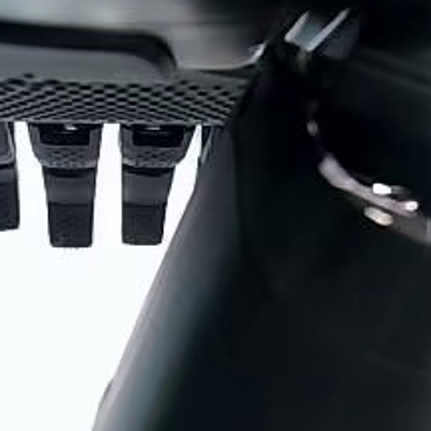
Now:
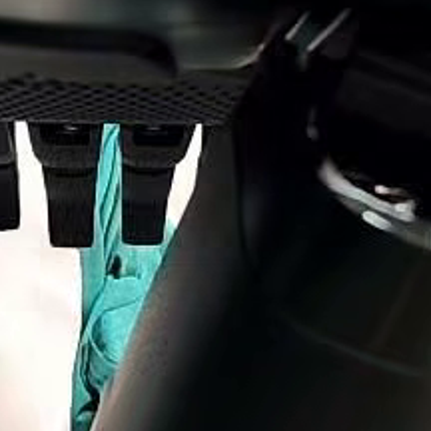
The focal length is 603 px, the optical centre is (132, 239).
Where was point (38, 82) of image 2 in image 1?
on the gripper
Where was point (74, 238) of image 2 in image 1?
on the gripper
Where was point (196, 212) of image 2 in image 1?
on the gripper
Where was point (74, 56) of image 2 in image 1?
on the gripper
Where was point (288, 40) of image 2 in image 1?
on the gripper
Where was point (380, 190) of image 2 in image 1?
on the gripper
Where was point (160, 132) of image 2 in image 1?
on the gripper
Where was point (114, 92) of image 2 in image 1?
on the gripper
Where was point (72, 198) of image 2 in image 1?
on the gripper
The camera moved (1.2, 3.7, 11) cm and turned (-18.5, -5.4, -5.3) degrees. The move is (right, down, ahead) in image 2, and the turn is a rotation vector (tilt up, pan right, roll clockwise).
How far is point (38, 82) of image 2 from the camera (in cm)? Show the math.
In image 1: it moves with the camera, so can't triangulate
Estimated depth ~ 7.4 cm
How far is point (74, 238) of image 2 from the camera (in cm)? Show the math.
In image 1: it moves with the camera, so can't triangulate
Estimated depth ~ 17.0 cm
